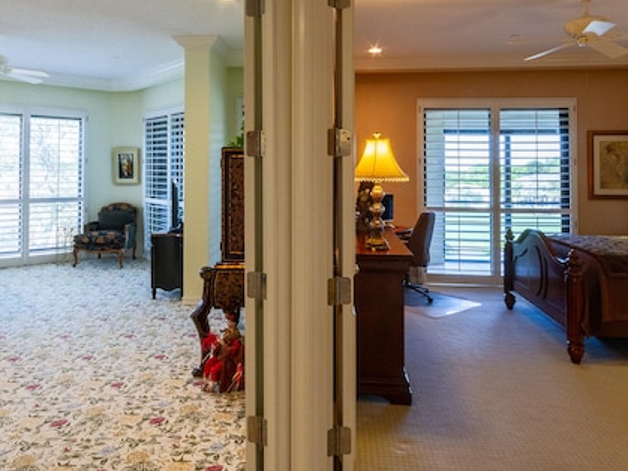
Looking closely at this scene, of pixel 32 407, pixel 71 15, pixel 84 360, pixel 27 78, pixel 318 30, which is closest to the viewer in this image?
pixel 318 30

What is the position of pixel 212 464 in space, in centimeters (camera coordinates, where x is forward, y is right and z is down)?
(228, -47, 105)

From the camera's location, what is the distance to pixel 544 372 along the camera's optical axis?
3584 mm

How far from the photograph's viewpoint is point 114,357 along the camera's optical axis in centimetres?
353

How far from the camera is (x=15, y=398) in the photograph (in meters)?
2.84

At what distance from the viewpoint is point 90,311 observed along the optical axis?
4.72m

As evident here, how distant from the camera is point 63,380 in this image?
3.11 meters

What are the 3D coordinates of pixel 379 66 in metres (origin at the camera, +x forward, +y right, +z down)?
(5.97, 0.77, -2.00)

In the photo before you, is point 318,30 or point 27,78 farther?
point 27,78

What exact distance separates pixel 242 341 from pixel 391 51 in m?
3.93

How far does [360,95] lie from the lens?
6.30m

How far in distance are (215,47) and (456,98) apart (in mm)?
3009

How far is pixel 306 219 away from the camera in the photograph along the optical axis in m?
1.76

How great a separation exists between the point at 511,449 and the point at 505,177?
437 centimetres

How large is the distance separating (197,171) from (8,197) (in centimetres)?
366

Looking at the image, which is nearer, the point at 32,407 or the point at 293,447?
the point at 293,447

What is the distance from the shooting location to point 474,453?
2.49 metres

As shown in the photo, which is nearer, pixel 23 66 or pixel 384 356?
pixel 384 356

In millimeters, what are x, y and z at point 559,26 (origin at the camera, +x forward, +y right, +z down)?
(4933, 2312, -1987)

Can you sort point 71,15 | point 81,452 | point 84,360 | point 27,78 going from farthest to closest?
point 27,78 → point 71,15 → point 84,360 → point 81,452

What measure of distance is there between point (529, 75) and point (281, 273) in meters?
5.57

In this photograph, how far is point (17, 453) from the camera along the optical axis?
7.46 ft

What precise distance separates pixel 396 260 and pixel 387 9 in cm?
250
